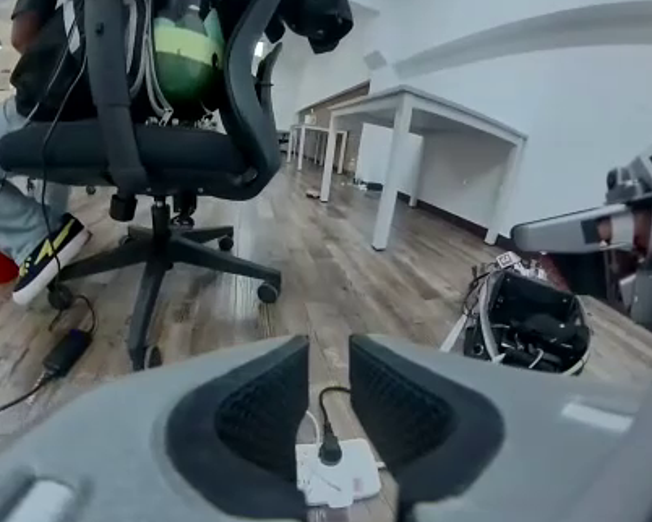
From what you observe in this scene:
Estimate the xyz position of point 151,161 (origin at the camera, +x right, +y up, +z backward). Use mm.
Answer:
(-286, 152, -329)

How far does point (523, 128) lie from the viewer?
1.157 metres

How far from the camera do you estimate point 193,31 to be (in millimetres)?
270

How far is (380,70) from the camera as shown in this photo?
2.401 meters

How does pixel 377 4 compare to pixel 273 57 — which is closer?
pixel 273 57

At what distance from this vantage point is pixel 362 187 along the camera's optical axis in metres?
2.828

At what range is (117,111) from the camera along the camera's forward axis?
253 millimetres

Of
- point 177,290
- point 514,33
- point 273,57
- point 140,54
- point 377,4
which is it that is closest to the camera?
point 140,54

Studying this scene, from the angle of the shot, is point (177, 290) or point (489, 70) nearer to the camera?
point (177, 290)

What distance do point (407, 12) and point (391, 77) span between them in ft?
2.489

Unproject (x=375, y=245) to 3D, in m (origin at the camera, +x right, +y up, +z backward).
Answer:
(0.242, 0.072, -1.182)

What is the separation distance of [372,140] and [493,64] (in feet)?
5.562

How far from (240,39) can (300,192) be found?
1.902 metres

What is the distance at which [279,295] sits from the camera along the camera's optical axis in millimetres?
755

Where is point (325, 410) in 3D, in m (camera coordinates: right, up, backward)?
(-0.003, -0.282, -0.435)

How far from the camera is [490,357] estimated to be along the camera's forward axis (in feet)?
1.585

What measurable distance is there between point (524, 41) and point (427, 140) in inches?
46.00

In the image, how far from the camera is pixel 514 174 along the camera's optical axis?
1.266 meters

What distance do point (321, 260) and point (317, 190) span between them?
4.824 ft

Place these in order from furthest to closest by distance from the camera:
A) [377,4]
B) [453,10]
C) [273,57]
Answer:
1. [377,4]
2. [453,10]
3. [273,57]

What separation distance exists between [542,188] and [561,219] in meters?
1.520

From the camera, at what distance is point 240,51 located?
32.6 cm

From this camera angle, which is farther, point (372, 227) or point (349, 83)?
point (349, 83)
